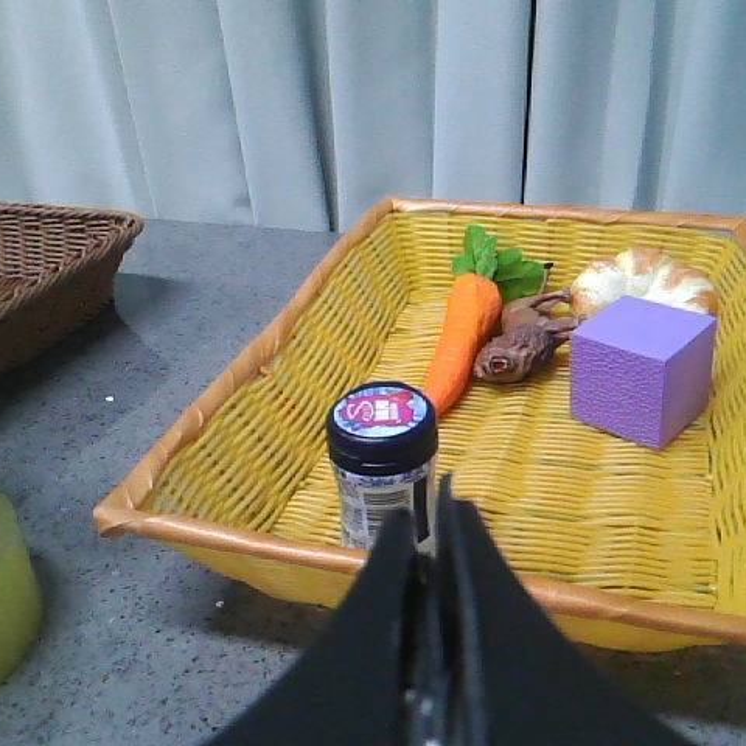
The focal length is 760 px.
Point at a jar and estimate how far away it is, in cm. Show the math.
Pixel: (383, 423)
Edges: (333, 465), (434, 465)
Size in the image = 434 - 333 = 101 px
Real size: about 4.3 cm
Depth = focal length * real size / size in the image = 760 * 4.3 / 101 = 32.4 cm
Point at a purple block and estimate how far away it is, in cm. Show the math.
Pixel: (642, 353)
Edges: (573, 354), (708, 388)
Size in the image = sqrt((708 - 573)^2 + (388 - 354)^2) = 139 px
Real size: about 8.2 cm
Depth = focal length * real size / size in the image = 760 * 8.2 / 139 = 44.8 cm
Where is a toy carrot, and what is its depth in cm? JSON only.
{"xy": [493, 278], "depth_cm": 56.7}
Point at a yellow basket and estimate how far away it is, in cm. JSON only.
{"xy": [721, 536], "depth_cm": 36.3}
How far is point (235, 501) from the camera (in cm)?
36.6
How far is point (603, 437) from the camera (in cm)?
44.9
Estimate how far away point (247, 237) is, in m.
0.772
